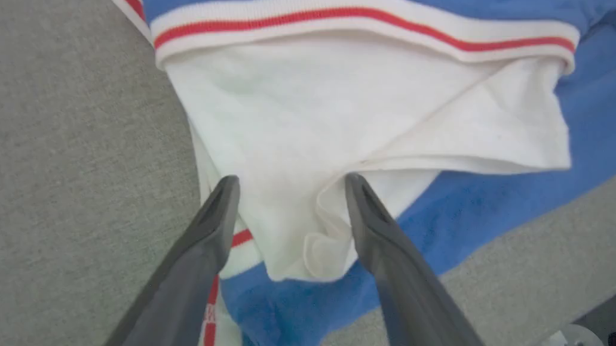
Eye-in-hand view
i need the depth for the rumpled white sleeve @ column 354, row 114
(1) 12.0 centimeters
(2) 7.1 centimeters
1
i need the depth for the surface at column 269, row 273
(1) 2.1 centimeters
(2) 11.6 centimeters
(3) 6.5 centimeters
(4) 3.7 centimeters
2
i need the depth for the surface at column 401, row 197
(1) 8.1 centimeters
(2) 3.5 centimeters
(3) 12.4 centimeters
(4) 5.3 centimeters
3
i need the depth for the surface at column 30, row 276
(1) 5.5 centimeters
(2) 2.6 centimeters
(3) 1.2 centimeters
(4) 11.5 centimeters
4
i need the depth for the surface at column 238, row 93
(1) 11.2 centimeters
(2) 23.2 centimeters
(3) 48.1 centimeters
1
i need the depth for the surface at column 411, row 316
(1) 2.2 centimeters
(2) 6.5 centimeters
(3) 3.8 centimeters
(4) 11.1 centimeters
2
